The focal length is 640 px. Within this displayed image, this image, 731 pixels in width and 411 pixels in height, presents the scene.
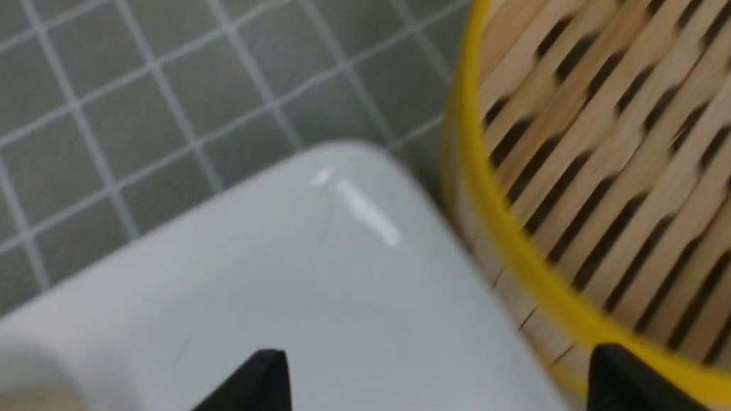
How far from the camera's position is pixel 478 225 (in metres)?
0.24

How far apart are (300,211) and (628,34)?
6.64 inches

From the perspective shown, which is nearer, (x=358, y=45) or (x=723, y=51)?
(x=723, y=51)

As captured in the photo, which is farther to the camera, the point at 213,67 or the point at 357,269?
the point at 213,67

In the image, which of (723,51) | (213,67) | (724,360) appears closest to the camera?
(724,360)

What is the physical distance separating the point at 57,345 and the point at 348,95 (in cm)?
16.6

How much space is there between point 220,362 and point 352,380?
54 mm

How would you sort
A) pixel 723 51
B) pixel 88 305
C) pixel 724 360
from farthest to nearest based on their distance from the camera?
pixel 723 51 > pixel 88 305 > pixel 724 360

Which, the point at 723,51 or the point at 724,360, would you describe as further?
the point at 723,51

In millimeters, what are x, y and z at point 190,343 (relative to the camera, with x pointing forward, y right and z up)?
(269, -72, -57)

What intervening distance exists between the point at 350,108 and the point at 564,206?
114 mm

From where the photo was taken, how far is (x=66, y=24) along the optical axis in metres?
0.34

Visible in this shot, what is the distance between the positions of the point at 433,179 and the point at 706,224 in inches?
4.65

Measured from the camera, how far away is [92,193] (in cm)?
30.1

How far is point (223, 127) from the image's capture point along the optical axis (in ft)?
1.02

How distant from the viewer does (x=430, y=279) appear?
26.0 centimetres

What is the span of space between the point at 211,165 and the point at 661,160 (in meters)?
0.20

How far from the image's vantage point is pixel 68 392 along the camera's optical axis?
237mm

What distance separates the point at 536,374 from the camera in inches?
9.47

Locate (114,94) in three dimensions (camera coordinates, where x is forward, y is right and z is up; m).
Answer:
(0.321, -0.120, 0.053)

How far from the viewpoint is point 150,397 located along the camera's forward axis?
263 millimetres

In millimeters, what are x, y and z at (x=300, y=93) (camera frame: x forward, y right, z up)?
(317, -32, 55)

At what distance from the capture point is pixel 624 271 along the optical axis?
251mm
